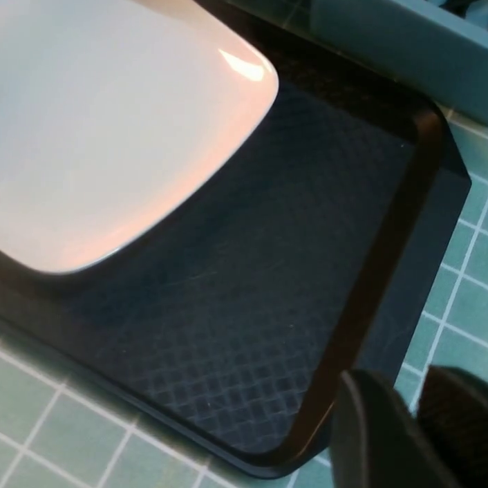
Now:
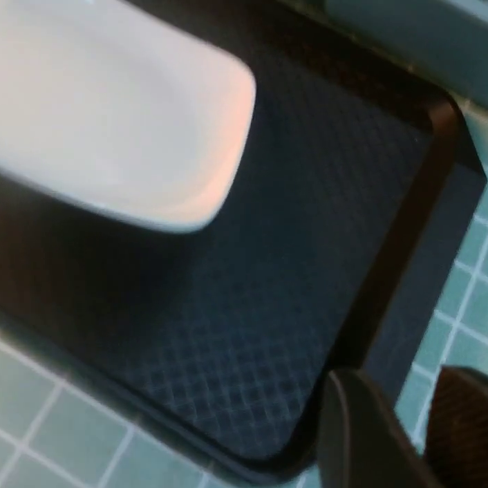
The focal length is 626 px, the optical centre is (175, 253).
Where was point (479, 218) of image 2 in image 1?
[464, 221]
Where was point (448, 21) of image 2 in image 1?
[425, 33]
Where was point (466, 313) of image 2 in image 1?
[452, 312]
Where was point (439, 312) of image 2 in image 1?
[426, 312]
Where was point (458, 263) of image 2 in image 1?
[444, 264]
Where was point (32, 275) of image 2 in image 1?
[32, 286]
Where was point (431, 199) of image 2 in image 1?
[416, 203]
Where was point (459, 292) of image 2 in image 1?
[445, 292]
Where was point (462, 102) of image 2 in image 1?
[446, 112]
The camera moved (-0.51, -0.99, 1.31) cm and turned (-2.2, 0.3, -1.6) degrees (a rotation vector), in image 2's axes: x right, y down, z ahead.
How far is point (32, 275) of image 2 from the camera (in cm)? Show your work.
Match in image 1: (32, 286)
Lens distortion: small
Without the rotation = (32, 286) rotated by (2.2, -0.3, 1.6) degrees = (28, 258)
Parallax in y = 258 − 275 = -17 px
Pixels from centre = 258 − 253 = 5 px
Depth = (focal length × move down − pixels from centre × move ahead) ÷ parallax = (626 × (-0.99) − 5 × 1.31) ÷ (-17) = (-619.74 − 6.55) ÷ (-17) = -626.29 ÷ (-17) = 36.8 cm
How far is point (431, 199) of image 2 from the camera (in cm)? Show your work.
Match in image 1: (416, 203)
Lens distortion: small
Without the rotation = (416, 203) rotated by (2.2, -0.3, 1.6) degrees = (415, 186)
Parallax in x = 415 − 431 = -16 px
Pixels from centre = 415 − 175 = 240 px
Depth = (focal length × move right − pixels from centre × move ahead) ÷ parallax = (626 × (-0.51) − 240 × 1.31) ÷ (-16) = (-319.26 − 314.4) ÷ (-16) = -633.66 ÷ (-16) = 39.6 cm
